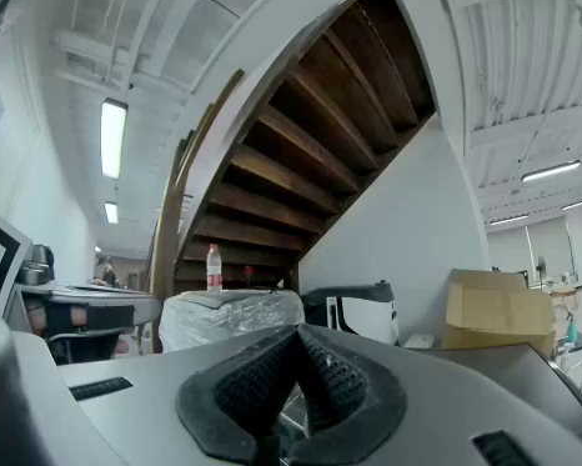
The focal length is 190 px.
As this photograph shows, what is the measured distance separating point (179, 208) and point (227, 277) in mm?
756

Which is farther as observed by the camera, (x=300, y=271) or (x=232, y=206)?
(x=300, y=271)

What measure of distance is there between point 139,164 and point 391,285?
3.148 m

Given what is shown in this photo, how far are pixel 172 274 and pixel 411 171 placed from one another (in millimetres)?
2085

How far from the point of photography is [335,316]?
44.38 inches

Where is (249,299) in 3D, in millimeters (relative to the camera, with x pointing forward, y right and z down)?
(661, -154, 242)

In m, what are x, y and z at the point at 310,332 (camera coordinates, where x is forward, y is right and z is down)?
(0.096, 0.010, 0.055)

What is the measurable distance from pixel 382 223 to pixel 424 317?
2.780 feet

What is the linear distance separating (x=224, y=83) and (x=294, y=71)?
54.8 cm

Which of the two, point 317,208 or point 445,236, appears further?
point 317,208

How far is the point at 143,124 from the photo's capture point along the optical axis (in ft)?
4.705

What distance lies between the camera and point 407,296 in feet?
4.291

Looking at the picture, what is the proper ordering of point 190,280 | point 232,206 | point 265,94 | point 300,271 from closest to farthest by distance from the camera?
1. point 265,94
2. point 232,206
3. point 190,280
4. point 300,271

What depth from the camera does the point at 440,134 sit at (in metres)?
1.264

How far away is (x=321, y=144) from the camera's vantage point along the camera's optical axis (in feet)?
4.186

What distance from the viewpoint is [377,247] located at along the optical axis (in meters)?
1.524

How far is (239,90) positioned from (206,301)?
1.171 meters

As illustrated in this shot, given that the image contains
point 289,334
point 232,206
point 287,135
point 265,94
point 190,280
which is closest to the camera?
point 289,334

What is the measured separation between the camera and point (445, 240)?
1.197 meters

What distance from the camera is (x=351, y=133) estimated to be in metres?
1.180

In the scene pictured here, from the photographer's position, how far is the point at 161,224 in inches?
50.00

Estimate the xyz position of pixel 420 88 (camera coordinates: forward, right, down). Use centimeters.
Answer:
(110.6, 102.5, -117.2)
